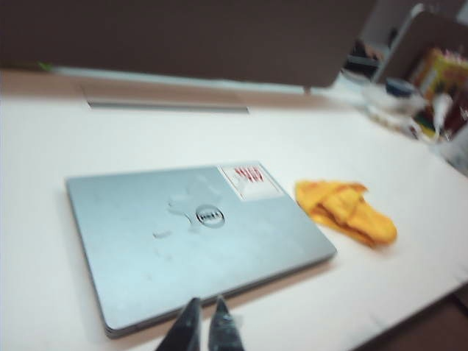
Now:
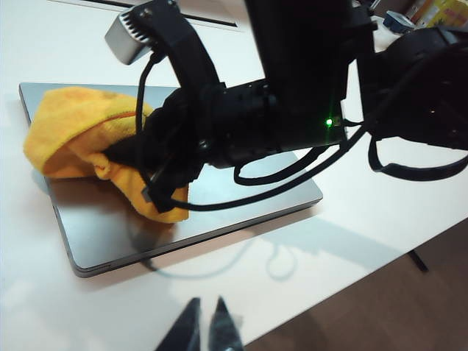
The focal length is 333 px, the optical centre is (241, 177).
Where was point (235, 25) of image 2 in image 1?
[247, 111]
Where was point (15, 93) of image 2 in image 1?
[61, 186]
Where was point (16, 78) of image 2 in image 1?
[63, 173]
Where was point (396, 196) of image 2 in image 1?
[418, 249]
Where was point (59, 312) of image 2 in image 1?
out of view
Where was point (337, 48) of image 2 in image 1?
moved
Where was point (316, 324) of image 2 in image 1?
out of view
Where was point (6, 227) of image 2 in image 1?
[52, 296]
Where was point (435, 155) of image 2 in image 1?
[457, 205]
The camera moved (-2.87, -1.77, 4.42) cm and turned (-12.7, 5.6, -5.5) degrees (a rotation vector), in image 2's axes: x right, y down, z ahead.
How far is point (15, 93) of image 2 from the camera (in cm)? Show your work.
In image 1: (61, 186)
Lens distortion: small
With the camera's turn undone = (61, 186) rotated by (12.7, -5.6, 5.5) degrees = (15, 89)
Parallax in y = 89 − 93 = -4 px, too small to triangulate
Depth by eye ≈ 37.4 cm
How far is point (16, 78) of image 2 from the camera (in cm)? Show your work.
In image 1: (63, 173)
Lens distortion: small
With the camera's turn undone = (63, 173) rotated by (12.7, -5.6, 5.5) degrees = (16, 74)
Parallax in y = 74 − 78 = -4 px, too small to triangulate
Depth by eye ≈ 38.7 cm
